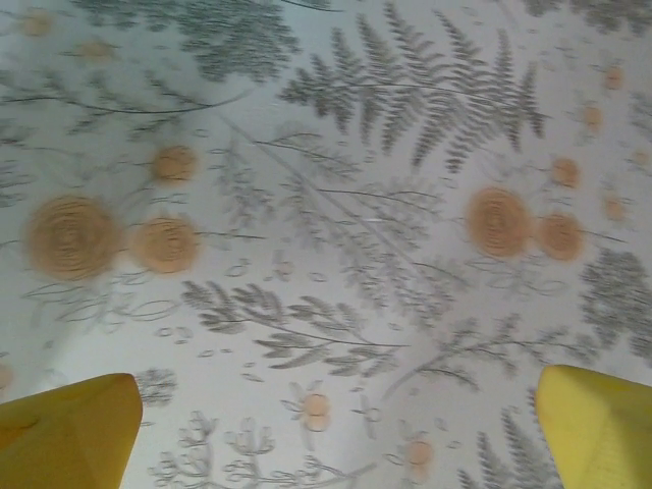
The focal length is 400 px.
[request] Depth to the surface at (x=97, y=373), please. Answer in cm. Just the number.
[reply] 17.4
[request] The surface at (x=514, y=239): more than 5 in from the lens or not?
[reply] Yep.
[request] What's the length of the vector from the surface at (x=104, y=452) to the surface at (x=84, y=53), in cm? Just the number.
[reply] 18.9
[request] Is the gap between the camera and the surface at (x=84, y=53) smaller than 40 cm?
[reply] Yep.
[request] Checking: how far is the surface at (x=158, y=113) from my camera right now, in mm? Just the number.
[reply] 194
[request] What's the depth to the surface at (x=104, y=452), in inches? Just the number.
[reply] 3.2
